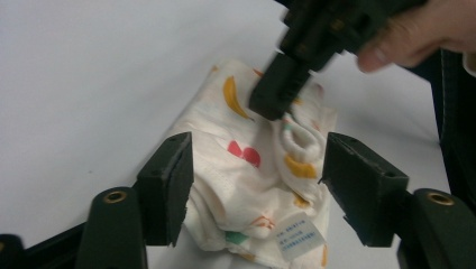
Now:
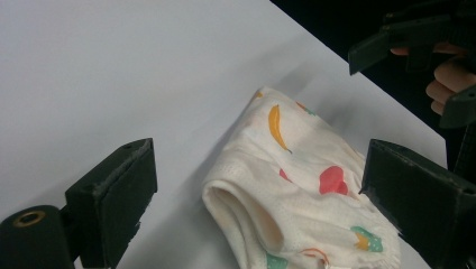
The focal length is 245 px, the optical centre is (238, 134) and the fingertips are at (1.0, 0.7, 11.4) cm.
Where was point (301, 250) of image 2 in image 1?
[250, 222]
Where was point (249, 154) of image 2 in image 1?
[196, 129]
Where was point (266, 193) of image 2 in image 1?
[209, 167]
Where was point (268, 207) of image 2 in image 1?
[210, 181]
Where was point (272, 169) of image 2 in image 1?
[218, 143]
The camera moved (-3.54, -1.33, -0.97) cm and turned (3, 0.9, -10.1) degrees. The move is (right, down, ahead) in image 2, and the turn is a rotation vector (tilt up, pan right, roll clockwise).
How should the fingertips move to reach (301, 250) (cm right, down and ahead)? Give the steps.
Match in image 1: (250, 222)
Lens distortion: small
Corrected for the turn = (250, 222) rotated by (-3, -0.9, 10.1) degrees = (229, 237)
Disparity in x = 229 - 301 = -72 px
Pixels from centre = 229 - 238 = -9 px
Depth = (focal length * move right - pixels from centre * move ahead) / disparity = (245 * (-3.54) - (-9) * (-0.97)) / (-72) = (-867.3 - 8.73) / (-72) = -876.03 / (-72) = 12.2 cm
Right of the camera = (x - centre x) * depth / focal length = (301 - 238) * 12.2 / 245 = 3.1 cm
Down from the camera = (y - centre y) * depth / focal length = (250 - 134) * 12.2 / 245 = 5.8 cm
Offset = (right, down, depth) - fingertips = (3.1, 5.8, 12.2) - (1.0, 0.7, 11.4) = (2.1, 5.1, 0.8) cm
Would the fingertips close on that exact spot? no
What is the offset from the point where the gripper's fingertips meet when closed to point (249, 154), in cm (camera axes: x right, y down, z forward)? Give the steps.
Match in image 1: (196, 129)
Lens distortion: small
Corrected for the turn = (196, 129) rotated by (-3, -0.9, 10.1) degrees = (192, 134)
Disparity in x = 192 - 249 = -57 px
Pixels from centre = 192 - 238 = -46 px
Depth = (focal length * move right - pixels from centre * move ahead) / disparity = (245 * (-3.54) - (-46) * (-0.97)) / (-57) = (-867.3 - 44.62) / (-57) = -911.92 / (-57) = 16.0 cm
Right of the camera = (x - centre x) * depth / focal length = (249 - 238) * 16.0 / 245 = 0.7 cm
Down from the camera = (y - centre y) * depth / focal length = (154 - 134) * 16.0 / 245 = 1.3 cm
Offset = (right, down, depth) - fingertips = (0.7, 1.3, 16.0) - (1.0, 0.7, 11.4) = (-0.3, 0.6, 4.6) cm
Would the fingertips close on that exact spot? no
